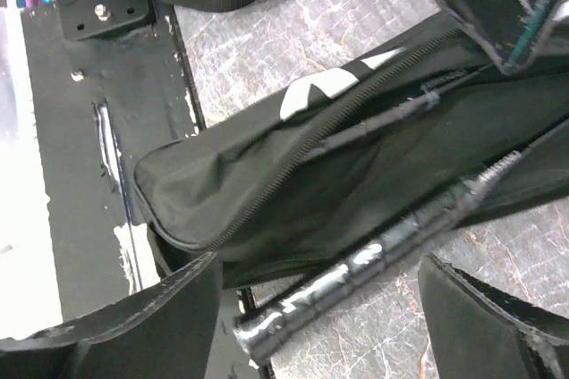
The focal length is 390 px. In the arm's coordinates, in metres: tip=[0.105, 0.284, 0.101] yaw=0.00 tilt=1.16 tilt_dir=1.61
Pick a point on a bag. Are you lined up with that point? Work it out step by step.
Bag: at (251, 200)
Spot straight below the gripper: (332, 280)
Gap right in the picture ≈ -0.038 m
Gap up in the picture ≈ 0.035 m
Picture right, in the arm's axes = (cos(yaw), sin(yaw)) = (cos(0.00), sin(0.00)) = (1.000, 0.000)
Picture up, in the arm's axes = (-sin(yaw), cos(yaw)) = (0.000, 1.000)
Move = gap right × picture right + gap up × picture up = -0.038 × (1.000, 0.000) + 0.035 × (0.000, 1.000) = (-0.038, 0.035) m
Goal = tip + move = (0.105, 0.284) + (-0.038, 0.035) = (0.067, 0.319) m
Distance to move = √((-0.038)² + 0.035²) = 0.052 m
Lined up (within 0.02 m)? 0.052 ≥ 0.02, so no
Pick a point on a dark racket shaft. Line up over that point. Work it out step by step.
Dark racket shaft: at (267, 326)
Spot straight below the gripper: (332, 280)
Gap right in the picture ≈ -0.037 m
Gap up in the picture ≈ -0.026 m
Picture right, in the arm's axes = (cos(yaw), sin(yaw)) = (cos(0.00), sin(0.00)) = (1.000, 0.000)
Picture up, in the arm's axes = (-sin(yaw), cos(yaw)) = (0.000, 1.000)
Move = gap right × picture right + gap up × picture up = -0.037 × (1.000, 0.000) + (-0.026) × (0.000, 1.000) = (-0.037, -0.026) m
Goal = tip + move = (0.105, 0.284) + (-0.037, -0.026) = (0.068, 0.258) m
Distance to move = √((-0.037)² + (-0.026)²) = 0.045 m
Lined up before the move (within 0.02 m)? 0.045 ≥ 0.02, so no
